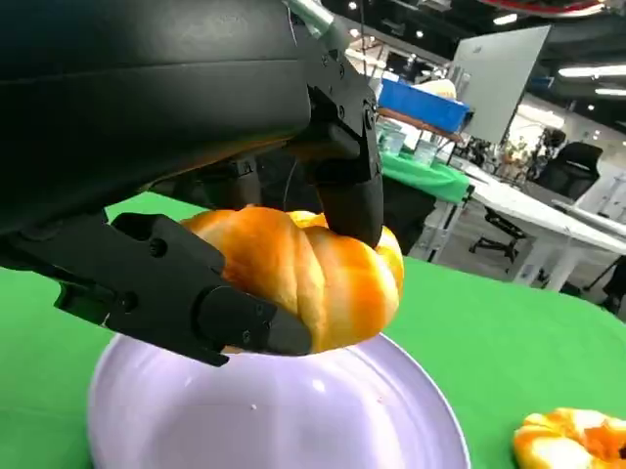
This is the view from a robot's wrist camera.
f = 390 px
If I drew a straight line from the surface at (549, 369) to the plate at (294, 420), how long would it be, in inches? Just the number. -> 11.5
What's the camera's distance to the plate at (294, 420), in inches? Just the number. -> 8.4
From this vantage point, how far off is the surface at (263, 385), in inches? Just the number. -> 9.1
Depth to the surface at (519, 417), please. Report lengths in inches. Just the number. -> 11.3
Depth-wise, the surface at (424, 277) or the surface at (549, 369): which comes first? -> surface at (549, 369)
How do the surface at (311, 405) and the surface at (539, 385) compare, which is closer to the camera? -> surface at (311, 405)
